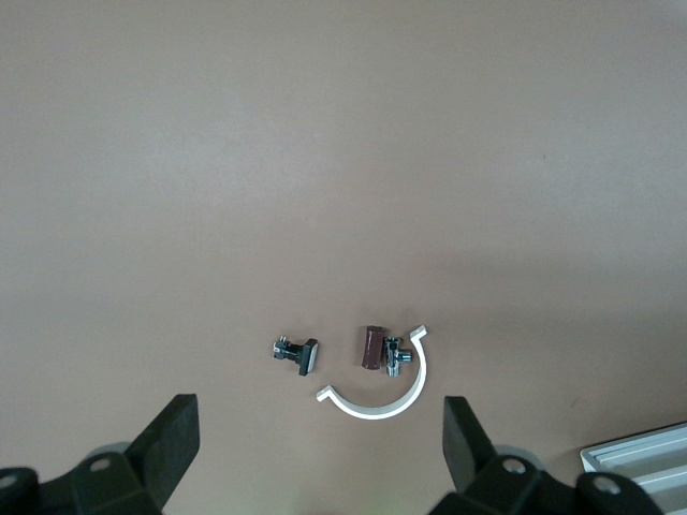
### How much distance lies between pixel x=443, y=143 and pixel x=74, y=380, point to point (millimeters)? Reply in plain English.
Roughly 690 millimeters in a straight line.

### need distance pixel x=43, y=102 to pixel x=327, y=321
Report lengths in millimeters. Reply in plain English.
533 millimeters

### Depth to pixel x=327, y=321, please. Report lengths in millimeters. Reply in plain English.
Somewhere near 643 millimeters.

### Looking at this photo, what's the depth of pixel x=247, y=435 (millimeters)? Reply in plain English.
Looks like 673 millimeters.

### What distance separates pixel x=443, y=143 from the camera (millimeters)? Reply in plain English.
It's 601 millimeters away.

### Let me check the distance from pixel x=178, y=269 to pixel x=156, y=395. Report lengths in millimeters. Reply in plain English.
About 212 millimeters, straight-line.

